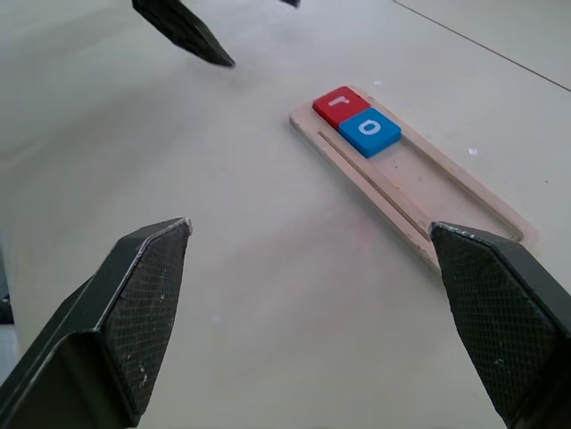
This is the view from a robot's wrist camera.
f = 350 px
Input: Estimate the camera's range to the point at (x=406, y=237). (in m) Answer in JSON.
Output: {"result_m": 0.193}
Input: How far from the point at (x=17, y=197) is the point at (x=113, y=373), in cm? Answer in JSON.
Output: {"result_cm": 26.1}
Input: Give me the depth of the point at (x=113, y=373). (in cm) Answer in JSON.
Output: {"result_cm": 6.0}
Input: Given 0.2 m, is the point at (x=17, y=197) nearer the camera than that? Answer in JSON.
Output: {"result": false}
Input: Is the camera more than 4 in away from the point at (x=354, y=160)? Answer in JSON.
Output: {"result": true}
